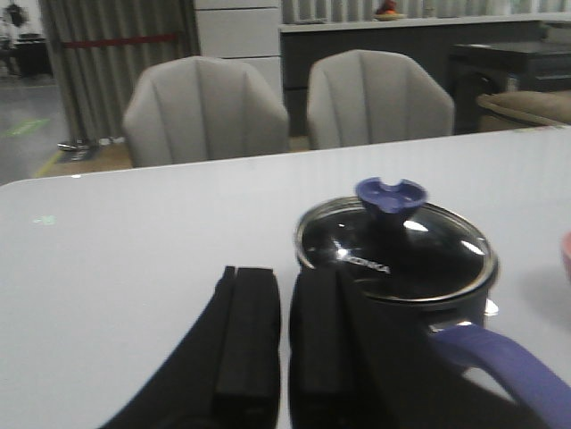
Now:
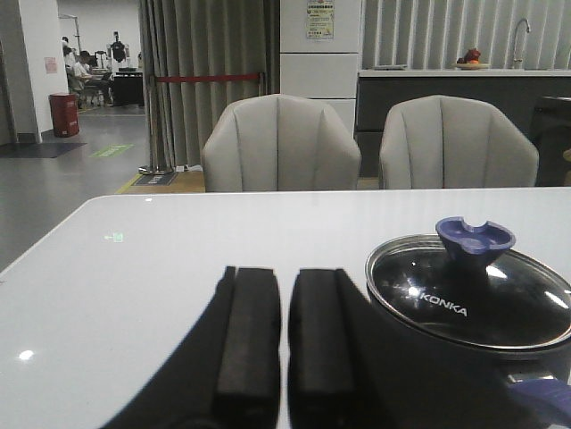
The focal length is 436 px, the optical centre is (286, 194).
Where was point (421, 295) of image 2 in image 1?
[346, 258]
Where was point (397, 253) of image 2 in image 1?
[323, 217]
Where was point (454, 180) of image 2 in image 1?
[379, 134]
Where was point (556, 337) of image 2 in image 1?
[470, 284]
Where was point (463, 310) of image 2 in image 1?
[385, 268]
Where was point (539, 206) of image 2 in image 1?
[455, 153]
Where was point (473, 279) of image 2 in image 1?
[393, 236]
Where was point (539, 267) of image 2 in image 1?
[453, 218]
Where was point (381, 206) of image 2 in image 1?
[310, 168]
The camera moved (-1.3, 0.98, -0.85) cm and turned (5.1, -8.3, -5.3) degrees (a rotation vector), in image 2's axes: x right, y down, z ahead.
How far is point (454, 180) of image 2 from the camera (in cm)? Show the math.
In image 1: (379, 134)
Lens distortion: small
Corrected for the turn = (379, 134) rotated by (-5.1, 8.3, 5.3) degrees = (450, 184)
Disparity in x = 450 - 454 = -4 px, too small to triangulate
Depth by eye: about 141.4 cm
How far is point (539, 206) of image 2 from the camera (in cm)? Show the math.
In image 1: (455, 153)
Lens distortion: small
Corrected for the turn = (455, 153) rotated by (-5.1, 8.3, 5.3) degrees = (533, 210)
Disparity in x = 533 - 539 = -6 px, too small to triangulate
Depth by eye: about 85.5 cm
